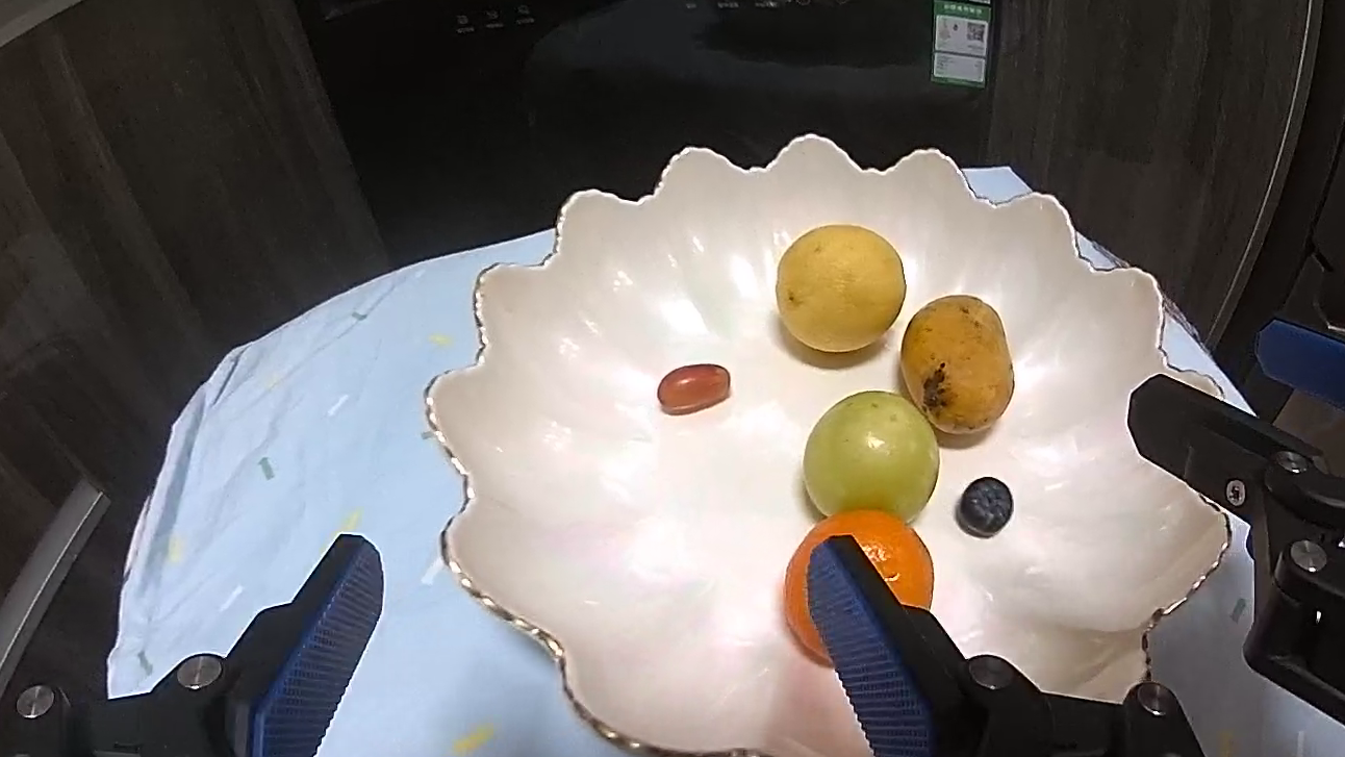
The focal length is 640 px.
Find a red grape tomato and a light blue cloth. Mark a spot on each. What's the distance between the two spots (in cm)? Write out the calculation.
Red grape tomato: pixel (691, 386), depth ≈ 25.7 cm
Light blue cloth: pixel (268, 457), depth ≈ 28.7 cm
Difference in the image plane ≈ 20.4 cm
Depth difference = 28.7 − 25.7 = 3.0 cm
Total distance = √(difference in the image plane² + depth difference²) = √(20.4² + 3.0²) = 20.6 cm
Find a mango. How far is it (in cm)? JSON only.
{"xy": [955, 363], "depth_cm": 21.1}
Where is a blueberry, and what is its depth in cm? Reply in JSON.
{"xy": [986, 505], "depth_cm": 19.4}
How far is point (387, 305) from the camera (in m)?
0.362
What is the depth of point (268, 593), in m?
0.233
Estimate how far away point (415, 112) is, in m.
0.540
